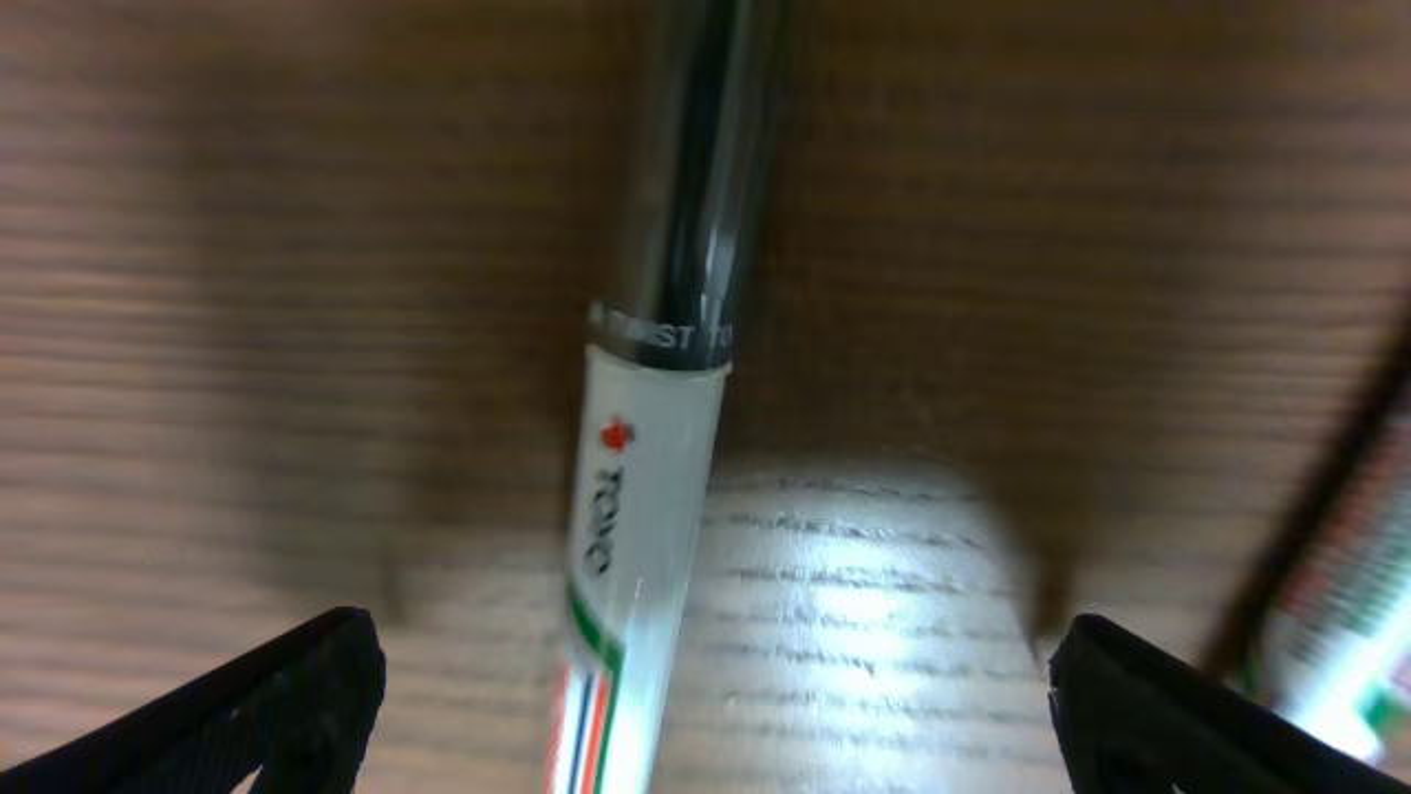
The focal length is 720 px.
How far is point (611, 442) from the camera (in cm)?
7.8
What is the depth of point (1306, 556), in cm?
8.9
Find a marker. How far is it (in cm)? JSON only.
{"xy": [664, 312], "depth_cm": 7.5}
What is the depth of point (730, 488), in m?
0.091
